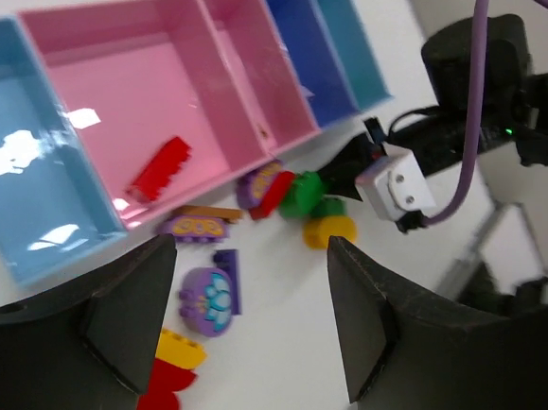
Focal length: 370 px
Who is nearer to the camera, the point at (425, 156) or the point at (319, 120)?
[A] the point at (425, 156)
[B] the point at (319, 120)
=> A
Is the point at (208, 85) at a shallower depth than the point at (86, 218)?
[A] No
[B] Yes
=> A
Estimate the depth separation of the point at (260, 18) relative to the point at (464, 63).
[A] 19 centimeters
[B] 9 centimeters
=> B
